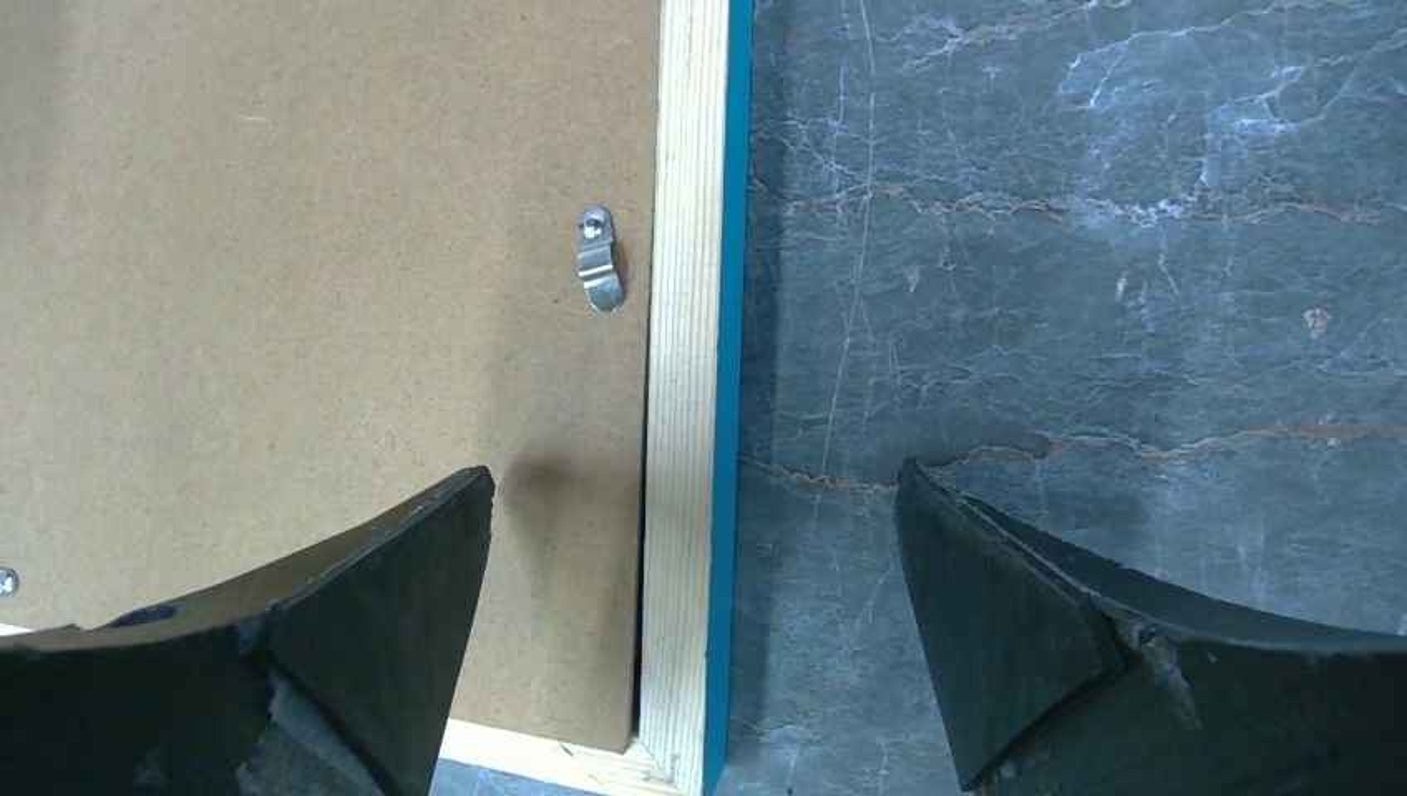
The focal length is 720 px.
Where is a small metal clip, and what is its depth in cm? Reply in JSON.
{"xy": [598, 274], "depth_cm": 14.9}
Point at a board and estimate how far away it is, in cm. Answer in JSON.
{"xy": [306, 330], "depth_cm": 17.3}
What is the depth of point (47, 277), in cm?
19.7
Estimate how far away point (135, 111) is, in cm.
18.7
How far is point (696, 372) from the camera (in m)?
0.145
